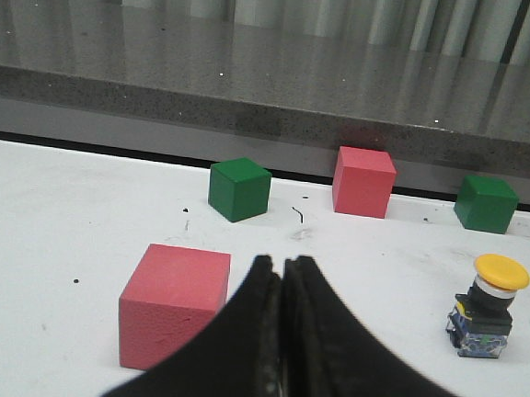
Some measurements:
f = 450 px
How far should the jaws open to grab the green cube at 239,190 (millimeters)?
64 millimeters or so.
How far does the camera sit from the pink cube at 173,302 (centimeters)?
27.2 centimeters or so.
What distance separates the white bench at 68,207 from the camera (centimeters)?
Roughly 46.0 centimeters from the viewpoint.
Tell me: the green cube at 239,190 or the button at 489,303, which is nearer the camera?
The button, by the look of it.
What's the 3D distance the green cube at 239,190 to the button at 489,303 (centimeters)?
Close to 24.9 centimeters.
